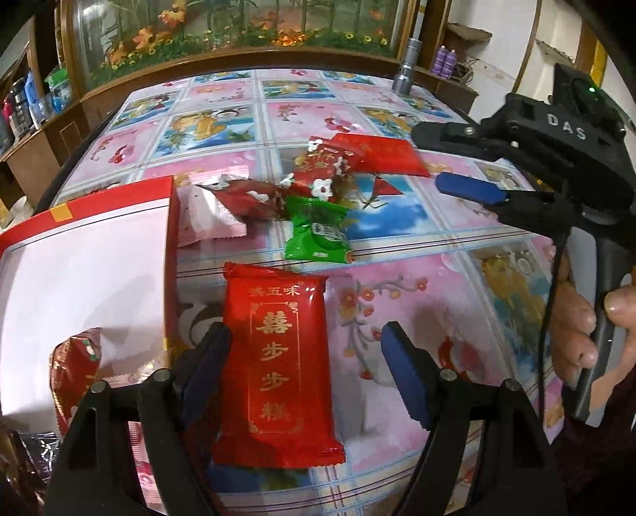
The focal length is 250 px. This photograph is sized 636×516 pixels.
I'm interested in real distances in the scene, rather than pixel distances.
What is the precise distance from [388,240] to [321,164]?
0.259ft

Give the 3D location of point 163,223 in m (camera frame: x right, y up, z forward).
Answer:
(-0.107, 0.027, 0.160)

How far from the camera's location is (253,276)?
0.441ft

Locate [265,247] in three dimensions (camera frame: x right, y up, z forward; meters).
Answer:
(-0.027, 0.009, 0.164)

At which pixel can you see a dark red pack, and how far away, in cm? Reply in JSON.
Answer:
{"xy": [248, 196], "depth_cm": 14.6}

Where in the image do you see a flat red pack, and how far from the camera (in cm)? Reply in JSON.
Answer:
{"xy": [377, 153], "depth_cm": 21.8}

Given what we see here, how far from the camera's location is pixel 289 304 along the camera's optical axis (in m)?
0.126

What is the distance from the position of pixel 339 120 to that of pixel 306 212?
20.8 cm

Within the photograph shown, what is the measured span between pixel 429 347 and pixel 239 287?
0.119 m

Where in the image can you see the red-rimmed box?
[79, 253]

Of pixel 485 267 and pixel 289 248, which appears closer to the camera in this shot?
pixel 289 248

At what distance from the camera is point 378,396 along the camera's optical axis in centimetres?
11.5

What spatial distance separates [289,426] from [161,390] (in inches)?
2.38

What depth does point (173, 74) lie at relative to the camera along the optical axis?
0.760m

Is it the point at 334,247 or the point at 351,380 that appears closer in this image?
the point at 351,380

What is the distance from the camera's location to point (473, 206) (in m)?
0.219

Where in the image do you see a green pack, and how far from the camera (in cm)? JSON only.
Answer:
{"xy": [318, 232], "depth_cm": 14.9}

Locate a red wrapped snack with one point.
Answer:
(75, 368)

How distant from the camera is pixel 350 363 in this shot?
0.410ft

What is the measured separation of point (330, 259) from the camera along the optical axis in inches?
5.93

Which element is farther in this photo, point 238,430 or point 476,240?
point 476,240

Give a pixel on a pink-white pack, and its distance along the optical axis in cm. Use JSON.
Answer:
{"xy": [206, 216], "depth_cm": 15.8}

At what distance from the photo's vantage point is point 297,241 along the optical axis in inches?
5.82
